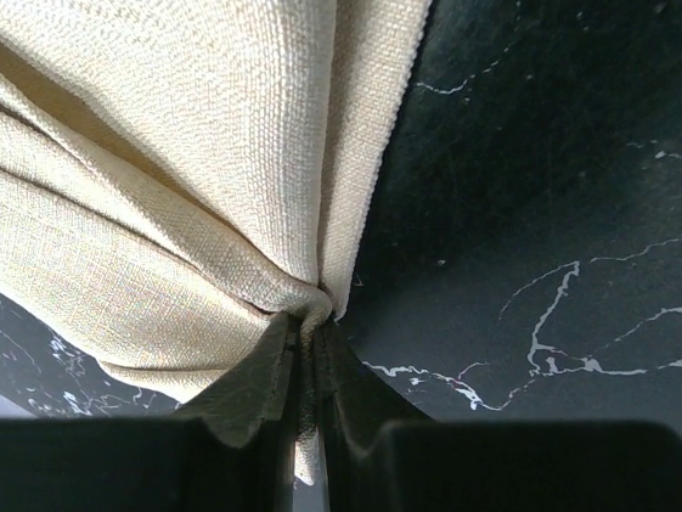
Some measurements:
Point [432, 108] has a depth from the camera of 8.9 cm.
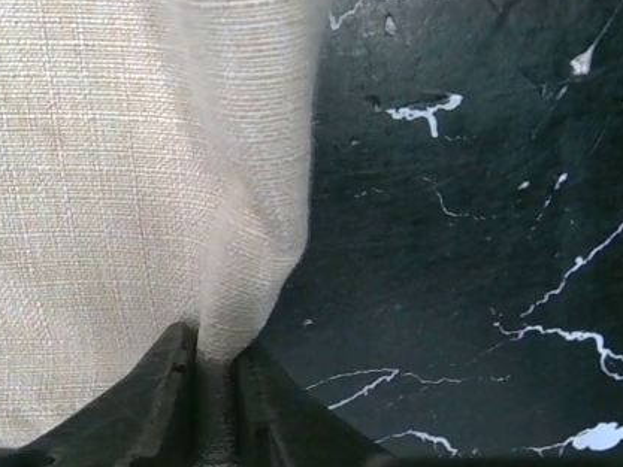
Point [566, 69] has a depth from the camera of 14.8 cm.
